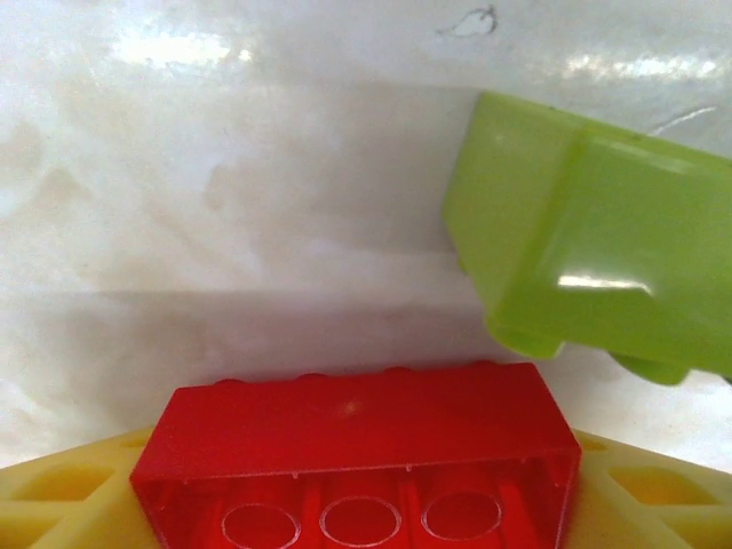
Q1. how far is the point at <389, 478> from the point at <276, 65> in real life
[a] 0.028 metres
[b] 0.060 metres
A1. [b]

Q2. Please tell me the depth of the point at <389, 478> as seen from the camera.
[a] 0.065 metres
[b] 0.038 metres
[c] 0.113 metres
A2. [a]

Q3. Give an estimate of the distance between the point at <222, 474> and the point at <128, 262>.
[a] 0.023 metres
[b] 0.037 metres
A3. [b]

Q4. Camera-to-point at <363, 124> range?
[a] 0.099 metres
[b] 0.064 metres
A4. [b]

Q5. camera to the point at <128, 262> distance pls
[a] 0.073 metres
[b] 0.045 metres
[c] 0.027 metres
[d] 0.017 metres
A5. [a]

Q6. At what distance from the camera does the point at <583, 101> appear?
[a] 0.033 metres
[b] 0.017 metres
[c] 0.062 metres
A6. [c]

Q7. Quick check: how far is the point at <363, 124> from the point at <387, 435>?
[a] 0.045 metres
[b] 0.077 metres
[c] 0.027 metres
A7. [a]

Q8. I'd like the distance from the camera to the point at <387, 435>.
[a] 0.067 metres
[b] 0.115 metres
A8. [a]

